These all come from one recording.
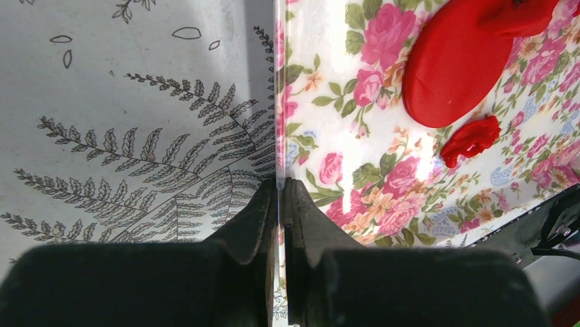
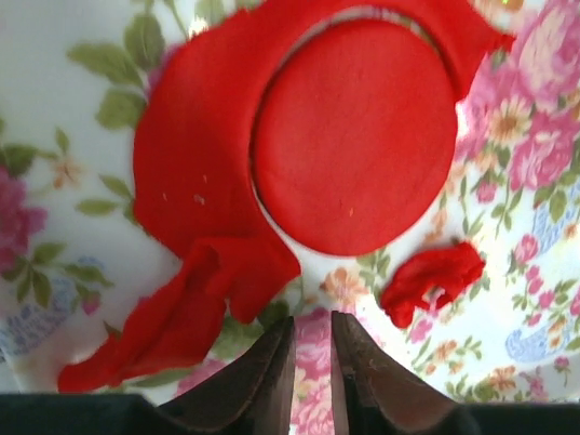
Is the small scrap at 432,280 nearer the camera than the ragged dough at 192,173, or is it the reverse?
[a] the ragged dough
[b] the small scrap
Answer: a
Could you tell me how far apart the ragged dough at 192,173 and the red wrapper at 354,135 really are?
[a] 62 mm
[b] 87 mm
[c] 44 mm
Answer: c
